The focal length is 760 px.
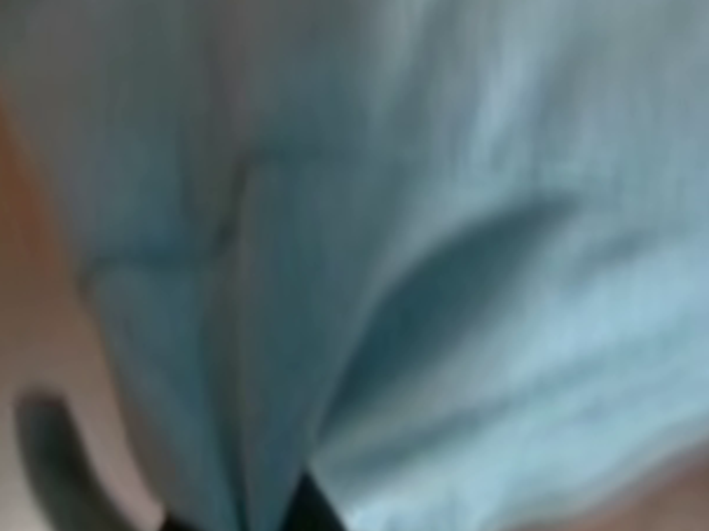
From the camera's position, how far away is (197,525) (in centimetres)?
7.6

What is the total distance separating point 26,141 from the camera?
0.340m

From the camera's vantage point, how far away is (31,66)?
1.099ft

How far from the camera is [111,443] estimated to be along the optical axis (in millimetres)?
376

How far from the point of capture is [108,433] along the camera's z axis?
1.228 feet

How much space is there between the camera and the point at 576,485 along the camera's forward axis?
1.688 feet

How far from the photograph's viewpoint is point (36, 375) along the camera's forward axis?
1.160 feet
